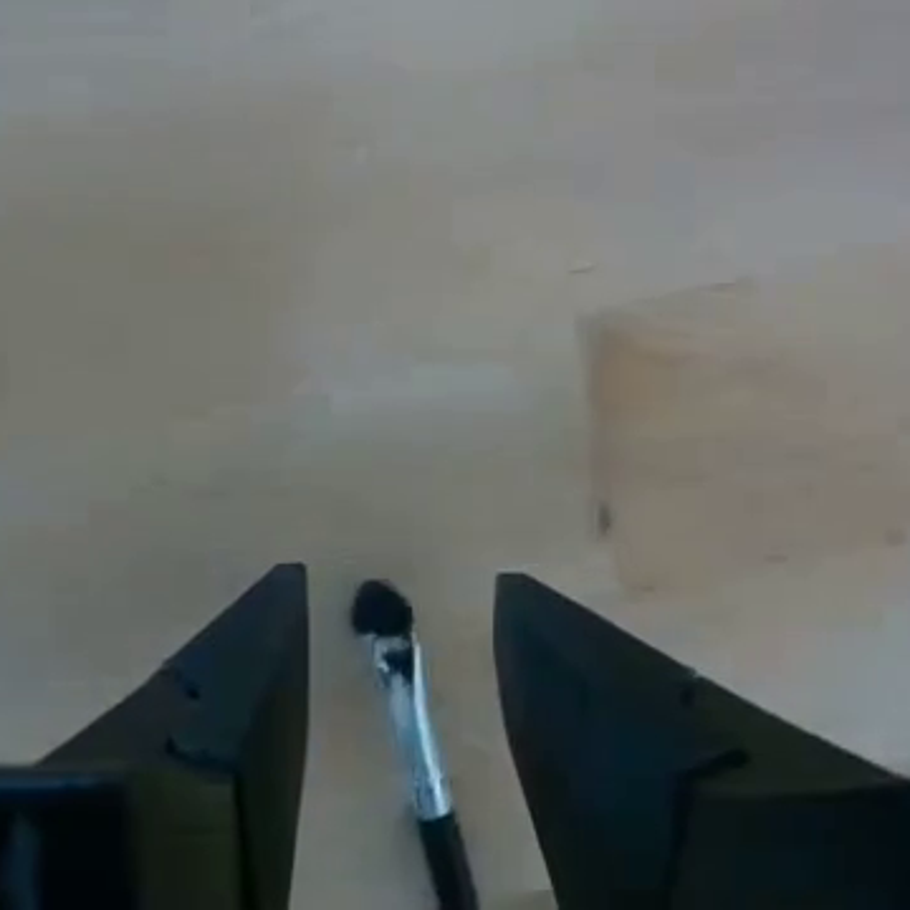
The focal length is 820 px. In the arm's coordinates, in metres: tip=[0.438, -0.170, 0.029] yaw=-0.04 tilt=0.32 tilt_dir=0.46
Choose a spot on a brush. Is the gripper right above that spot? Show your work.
Brush: pixel (385, 618)
Where the gripper would land: (375, 568)
Error right in the image ≈ 0.001 m
Error up in the image ≈ -0.007 m
Image right, in the arm's axes = (cos(yaw), sin(yaw)) = (cos(-0.04), sin(-0.04)) = (0.999, -0.040)
Image up, in the arm's axes = (-sin(yaw), cos(yaw)) = (0.040, 0.999)
Move = error right * image right + error up * image up = 0.001 * (0.999, -0.040) + (-0.007) * (0.040, 0.999) = (0.001, -0.007) m
Goal = tip + move = (0.438, -0.170) + (0.001, -0.007) = (0.439, -0.177) m
Length of the move = sqrt(0.001^2 + (-0.007)^2) = 0.007 m
Lined up (within 0.02 m)? 0.007 < 0.02, so yes
